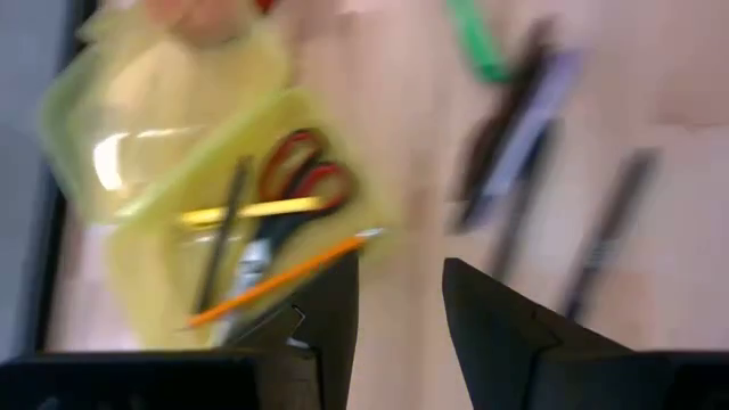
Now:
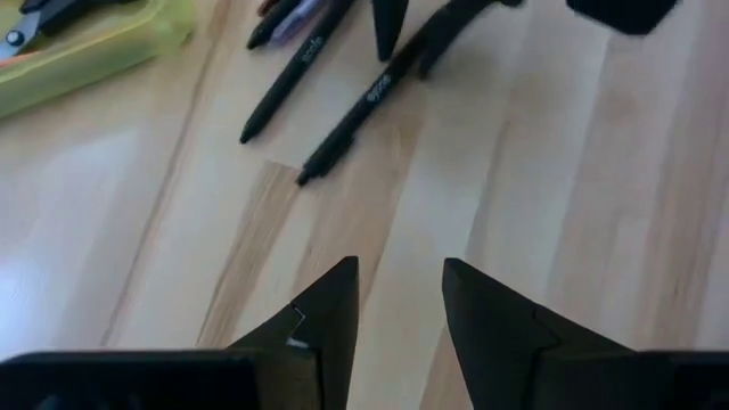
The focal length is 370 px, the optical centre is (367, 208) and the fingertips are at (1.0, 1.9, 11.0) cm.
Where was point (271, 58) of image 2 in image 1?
[476, 237]
